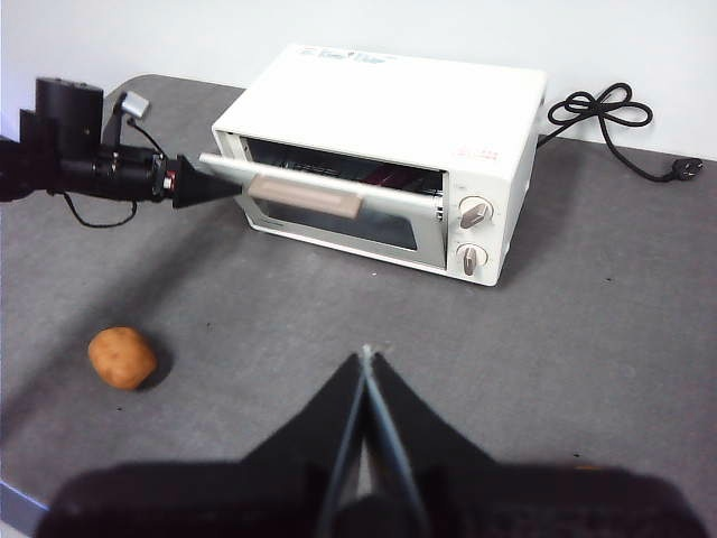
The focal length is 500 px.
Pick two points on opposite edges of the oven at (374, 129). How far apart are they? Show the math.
True span ≈ 26.6 cm
Edge pixels: (345, 250), (393, 55)
Apparent span = √((393 - 345)² + (250 - 55)²) = 201 px
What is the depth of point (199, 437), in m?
0.569
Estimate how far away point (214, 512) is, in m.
0.052
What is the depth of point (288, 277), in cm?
70.6
